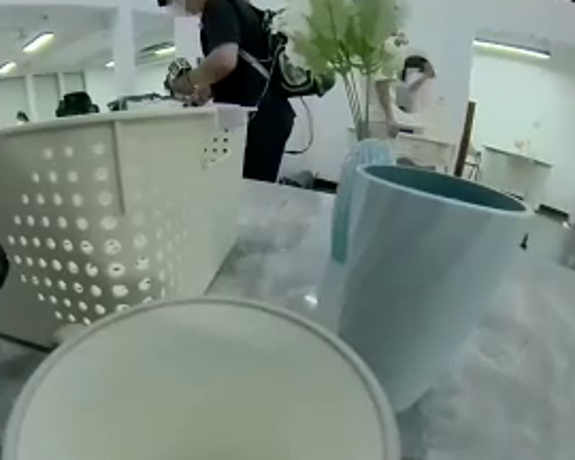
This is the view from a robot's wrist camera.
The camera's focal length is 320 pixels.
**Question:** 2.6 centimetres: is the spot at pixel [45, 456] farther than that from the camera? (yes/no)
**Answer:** yes

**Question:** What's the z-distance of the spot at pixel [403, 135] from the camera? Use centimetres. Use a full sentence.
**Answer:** The spot at pixel [403, 135] sits 299.2 centimetres from the camera.

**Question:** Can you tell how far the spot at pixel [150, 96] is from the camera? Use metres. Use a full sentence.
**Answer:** In this image, the depth of the spot at pixel [150, 96] is roughly 3.607 metres.

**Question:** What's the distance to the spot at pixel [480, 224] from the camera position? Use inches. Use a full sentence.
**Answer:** The camera is separated from the spot at pixel [480, 224] by 4.4 inches.

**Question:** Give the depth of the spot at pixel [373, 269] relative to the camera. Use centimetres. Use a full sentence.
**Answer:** The camera sees the spot at pixel [373, 269] at a depth of 13.8 centimetres.

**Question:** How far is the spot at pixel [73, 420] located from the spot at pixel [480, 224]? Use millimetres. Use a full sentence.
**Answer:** The straight-line distance between the spot at pixel [73, 420] and the spot at pixel [480, 224] is 143 millimetres.

